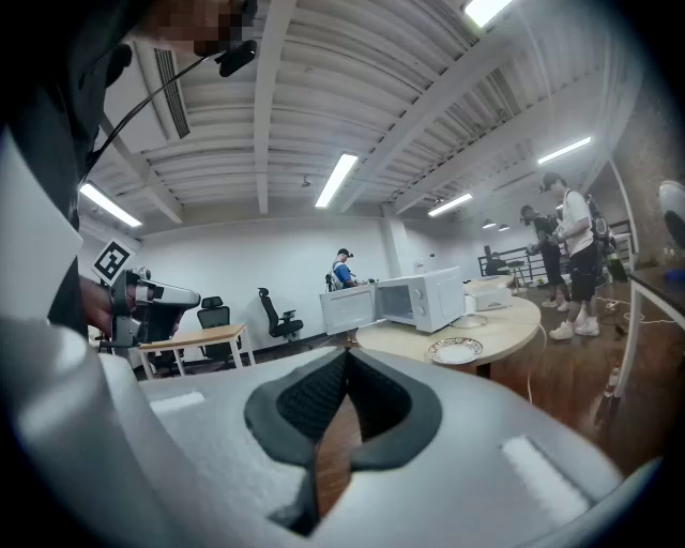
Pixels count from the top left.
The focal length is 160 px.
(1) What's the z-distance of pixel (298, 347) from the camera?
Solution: 275.1cm
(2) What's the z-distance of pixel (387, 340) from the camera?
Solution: 68.4cm
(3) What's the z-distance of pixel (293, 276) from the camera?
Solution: 308.6cm
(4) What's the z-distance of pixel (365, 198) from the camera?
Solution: 366.6cm
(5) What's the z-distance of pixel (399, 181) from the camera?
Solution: 311.0cm
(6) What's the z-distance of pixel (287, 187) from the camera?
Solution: 271.1cm
